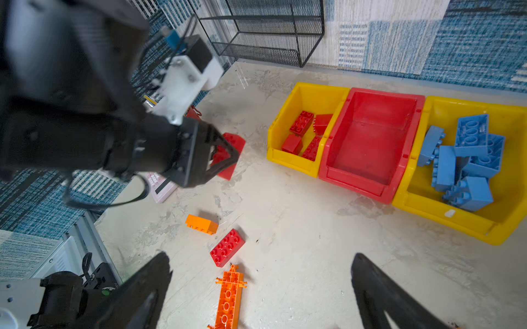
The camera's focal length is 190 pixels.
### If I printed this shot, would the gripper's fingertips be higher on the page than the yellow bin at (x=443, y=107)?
no

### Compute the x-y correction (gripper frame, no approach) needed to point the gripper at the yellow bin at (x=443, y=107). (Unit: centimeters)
30.0 right, 2.8 up

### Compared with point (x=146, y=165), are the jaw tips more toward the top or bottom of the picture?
bottom

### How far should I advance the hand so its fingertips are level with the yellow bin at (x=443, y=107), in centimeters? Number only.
25.0

